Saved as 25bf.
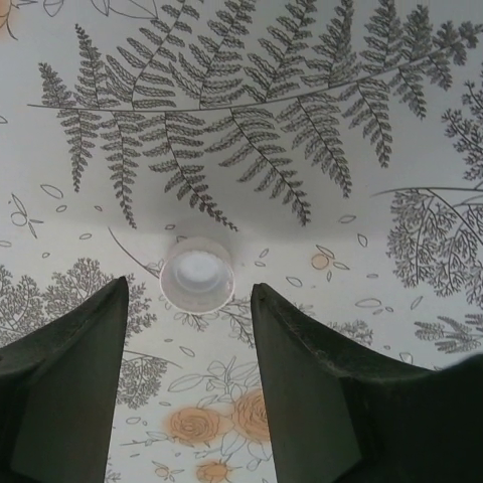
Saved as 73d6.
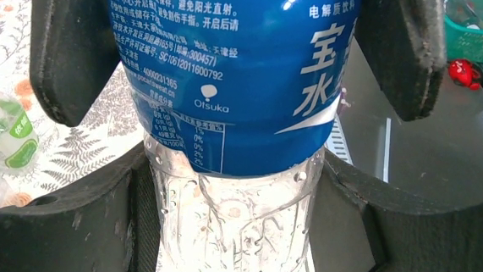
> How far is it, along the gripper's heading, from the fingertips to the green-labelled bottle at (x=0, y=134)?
Estimated 0.133 m.
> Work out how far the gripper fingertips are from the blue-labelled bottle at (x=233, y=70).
I'd put it at 0.086 m.
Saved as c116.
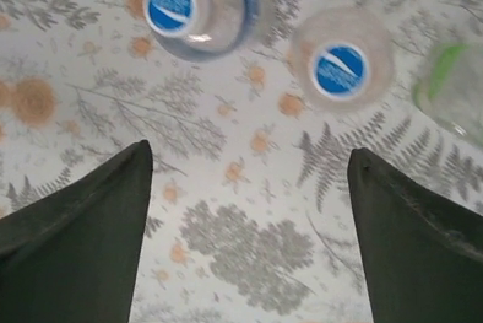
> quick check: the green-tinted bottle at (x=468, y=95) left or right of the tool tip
Right for the green-tinted bottle at (x=468, y=95).
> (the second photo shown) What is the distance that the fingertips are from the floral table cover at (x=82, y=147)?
Approximately 0.425 m.
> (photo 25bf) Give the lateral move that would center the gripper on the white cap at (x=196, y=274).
0.003 m right or so.
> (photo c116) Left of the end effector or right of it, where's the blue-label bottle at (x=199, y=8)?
Left.
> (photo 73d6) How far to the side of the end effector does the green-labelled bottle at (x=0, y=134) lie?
0.278 m left, more or less.
